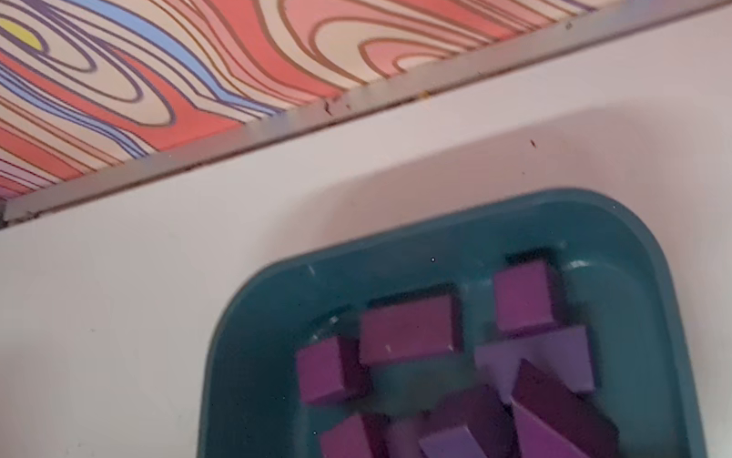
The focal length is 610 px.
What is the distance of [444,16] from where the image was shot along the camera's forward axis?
0.398m

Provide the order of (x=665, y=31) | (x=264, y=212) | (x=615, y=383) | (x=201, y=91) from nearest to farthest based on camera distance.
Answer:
1. (x=615, y=383)
2. (x=665, y=31)
3. (x=264, y=212)
4. (x=201, y=91)

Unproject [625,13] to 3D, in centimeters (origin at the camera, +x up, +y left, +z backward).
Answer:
(12.8, -16.4, -35.8)

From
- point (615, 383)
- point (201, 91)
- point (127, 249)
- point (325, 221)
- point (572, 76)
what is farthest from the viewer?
point (127, 249)

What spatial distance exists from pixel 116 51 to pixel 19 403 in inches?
10.85

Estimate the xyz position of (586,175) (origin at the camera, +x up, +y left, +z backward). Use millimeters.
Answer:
(29, -125, -328)

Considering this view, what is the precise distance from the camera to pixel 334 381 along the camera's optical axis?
1.141ft

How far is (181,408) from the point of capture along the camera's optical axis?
45.5cm

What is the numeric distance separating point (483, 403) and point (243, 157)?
0.923ft

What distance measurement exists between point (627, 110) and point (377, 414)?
211mm

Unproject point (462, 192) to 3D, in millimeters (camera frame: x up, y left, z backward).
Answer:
(22, -61, -373)

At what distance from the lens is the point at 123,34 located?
44.7 cm

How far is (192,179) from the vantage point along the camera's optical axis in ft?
1.706

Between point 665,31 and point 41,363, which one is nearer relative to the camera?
point 665,31

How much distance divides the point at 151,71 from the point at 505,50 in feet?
0.841

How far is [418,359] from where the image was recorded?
35.0 cm

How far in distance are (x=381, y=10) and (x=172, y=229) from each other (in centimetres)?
23.5

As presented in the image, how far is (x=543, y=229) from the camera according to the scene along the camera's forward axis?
28.8 cm

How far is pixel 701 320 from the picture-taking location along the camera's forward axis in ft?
0.897

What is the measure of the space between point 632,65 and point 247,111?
1.000ft

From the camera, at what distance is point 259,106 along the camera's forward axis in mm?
508

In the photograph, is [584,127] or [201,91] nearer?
[584,127]

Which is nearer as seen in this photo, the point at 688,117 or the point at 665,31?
the point at 688,117
